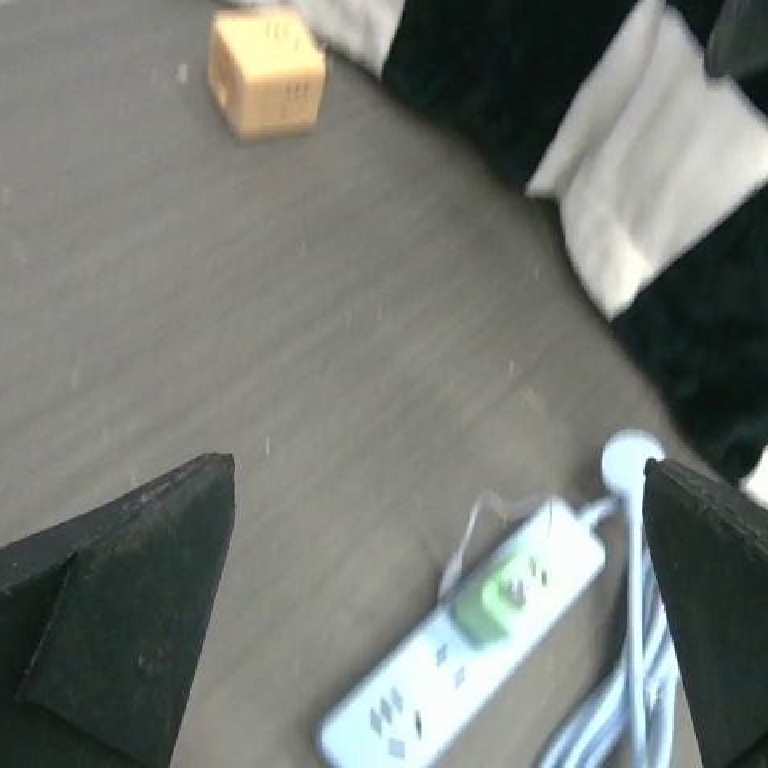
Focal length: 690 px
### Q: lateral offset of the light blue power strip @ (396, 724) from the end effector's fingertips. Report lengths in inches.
left 0.8 inches

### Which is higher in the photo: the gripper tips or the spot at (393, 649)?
the gripper tips

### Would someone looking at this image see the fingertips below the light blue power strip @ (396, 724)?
no

